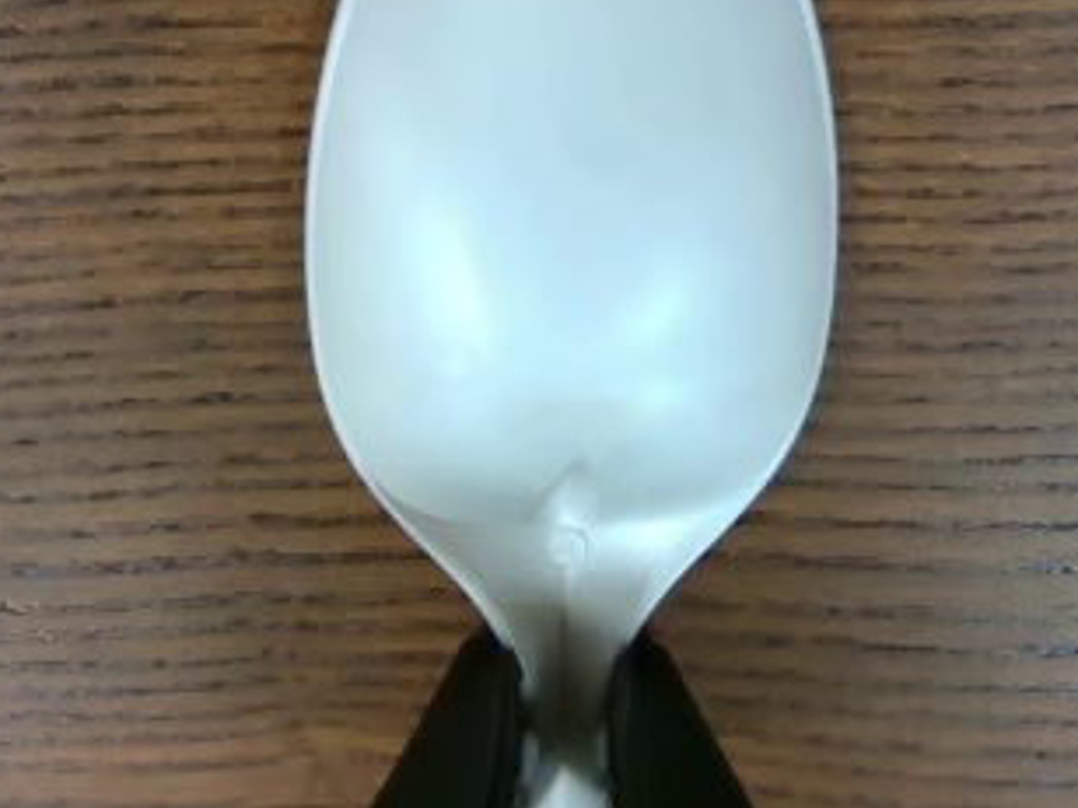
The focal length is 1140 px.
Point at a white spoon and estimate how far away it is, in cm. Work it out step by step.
Position in the image: (575, 117)
Endpoints: (309, 311), (827, 311)
Size in the image = 827 - 309 = 518 px
Real size ~ 3.7 cm
Distance = focal length * real size / size in the image = 1140 * 3.7 / 518 = 8.1 cm
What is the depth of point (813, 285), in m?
0.08
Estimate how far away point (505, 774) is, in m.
0.07
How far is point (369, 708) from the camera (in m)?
0.10
